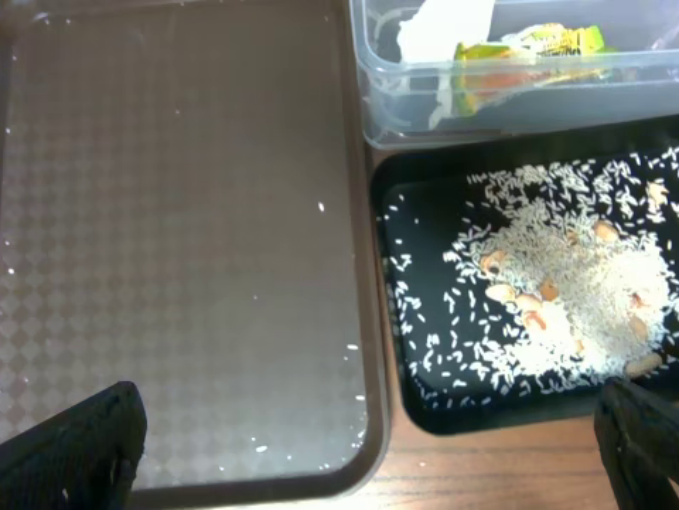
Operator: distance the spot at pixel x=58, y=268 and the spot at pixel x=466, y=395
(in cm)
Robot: My estimate is 31.4 centimetres.
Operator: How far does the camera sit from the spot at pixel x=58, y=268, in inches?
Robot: About 13.9 inches.
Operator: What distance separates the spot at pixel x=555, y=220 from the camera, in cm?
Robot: It's roughly 33.5 centimetres from the lens.
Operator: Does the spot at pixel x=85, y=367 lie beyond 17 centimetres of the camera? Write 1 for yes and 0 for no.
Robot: 1
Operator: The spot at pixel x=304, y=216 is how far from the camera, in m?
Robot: About 0.348 metres.
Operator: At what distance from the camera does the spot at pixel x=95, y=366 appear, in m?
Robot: Estimated at 0.337 metres.
